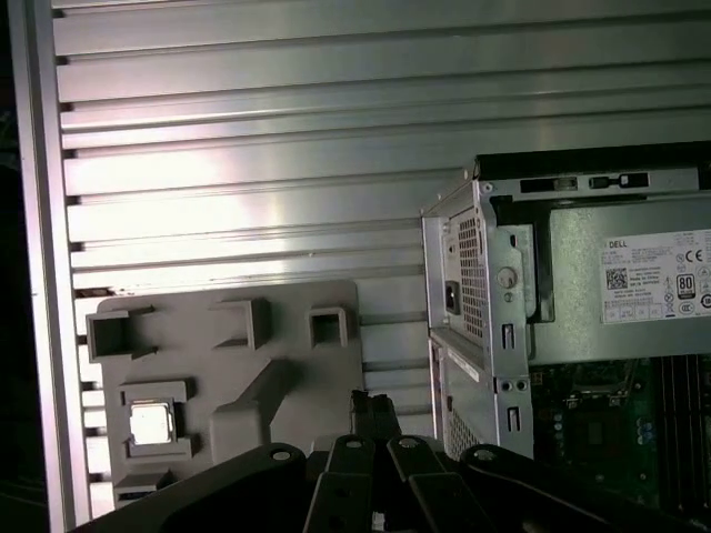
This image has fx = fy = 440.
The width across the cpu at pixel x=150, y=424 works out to 1.4 inches.
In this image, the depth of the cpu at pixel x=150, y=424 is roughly 13.9 inches.
